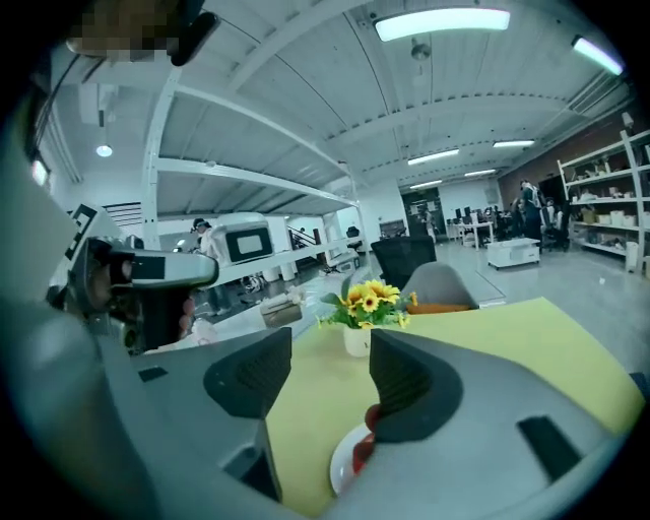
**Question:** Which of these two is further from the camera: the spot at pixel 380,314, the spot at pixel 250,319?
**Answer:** the spot at pixel 250,319

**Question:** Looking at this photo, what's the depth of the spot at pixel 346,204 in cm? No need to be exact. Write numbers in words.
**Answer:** one hundred seventy centimetres

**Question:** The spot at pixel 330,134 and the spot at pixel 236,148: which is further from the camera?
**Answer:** the spot at pixel 330,134

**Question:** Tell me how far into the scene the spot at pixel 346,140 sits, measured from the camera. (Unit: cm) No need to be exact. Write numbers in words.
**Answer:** two hundred thirty-six centimetres

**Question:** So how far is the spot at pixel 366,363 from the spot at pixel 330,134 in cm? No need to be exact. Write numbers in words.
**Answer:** three hundred twelve centimetres

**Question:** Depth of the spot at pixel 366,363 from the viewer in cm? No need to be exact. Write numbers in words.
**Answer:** thirty-one centimetres

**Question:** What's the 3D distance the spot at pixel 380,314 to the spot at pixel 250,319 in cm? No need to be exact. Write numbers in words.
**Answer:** ninety-three centimetres

